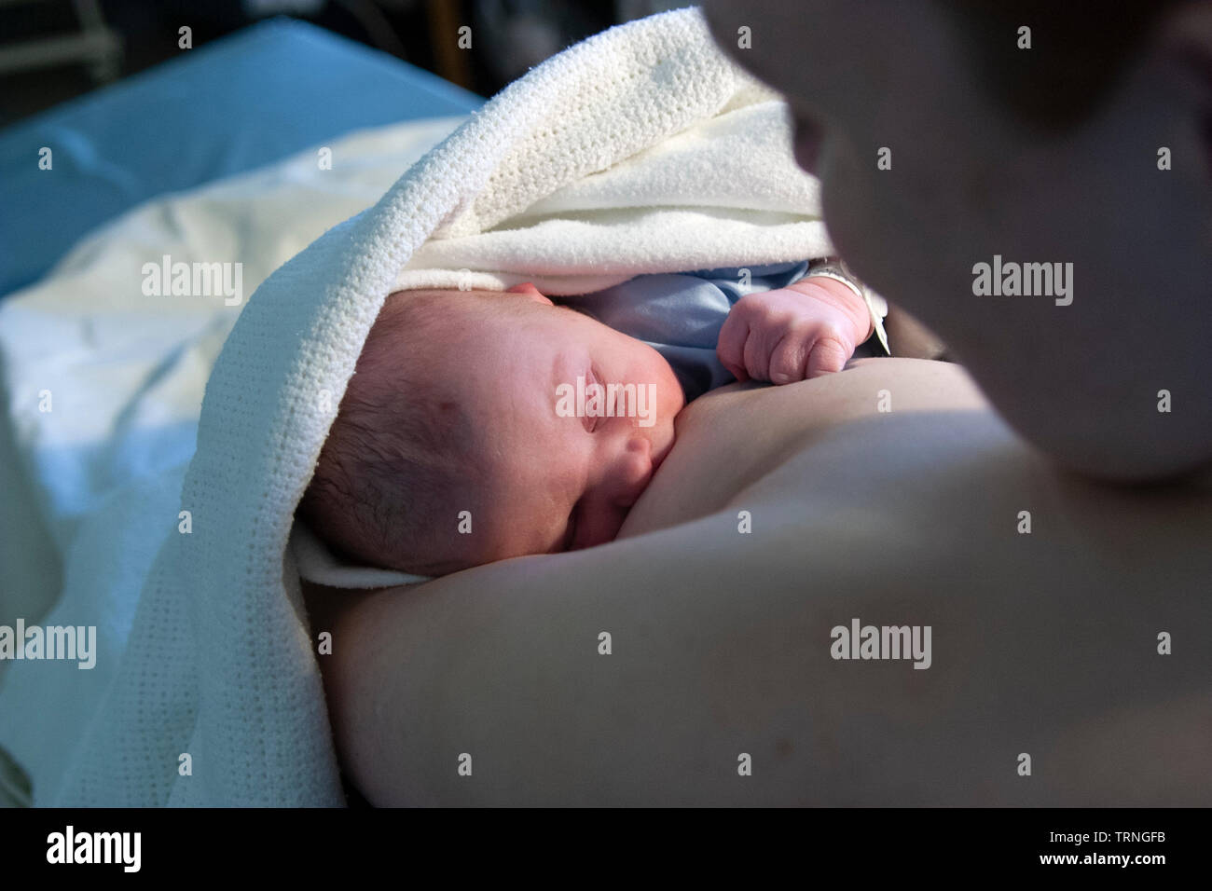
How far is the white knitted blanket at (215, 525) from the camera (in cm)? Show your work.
Edge pixels: (60, 556), (782, 556)
Actual size ≈ 21.0 cm
Apparent size = 782 − 60 = 722 px
Focal length ≈ 1610 px
Distance = focal length × actual size / apparent size = 1610 × 21.0 / 722 = 46.8 cm
